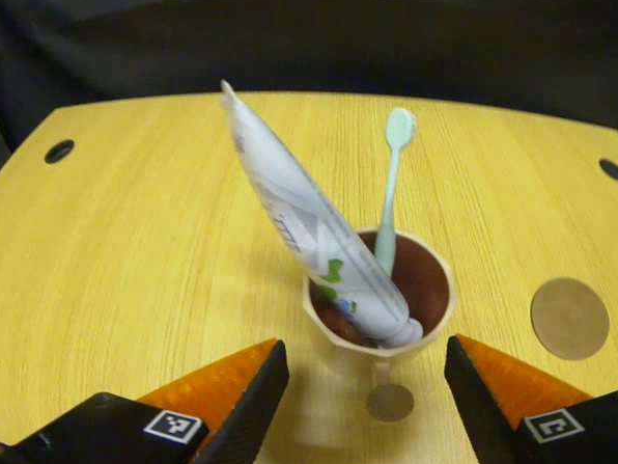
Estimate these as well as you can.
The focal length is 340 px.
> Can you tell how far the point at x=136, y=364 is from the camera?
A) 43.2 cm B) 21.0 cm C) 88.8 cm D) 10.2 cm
B) 21.0 cm
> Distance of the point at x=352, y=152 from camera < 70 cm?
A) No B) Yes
B) Yes
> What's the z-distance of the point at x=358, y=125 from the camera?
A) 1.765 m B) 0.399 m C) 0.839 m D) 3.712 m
B) 0.399 m
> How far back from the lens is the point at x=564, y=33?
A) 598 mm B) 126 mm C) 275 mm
C) 275 mm
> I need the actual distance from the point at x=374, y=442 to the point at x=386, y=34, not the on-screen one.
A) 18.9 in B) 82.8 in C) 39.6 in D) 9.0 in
A) 18.9 in
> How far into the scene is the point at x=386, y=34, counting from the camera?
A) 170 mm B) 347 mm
B) 347 mm
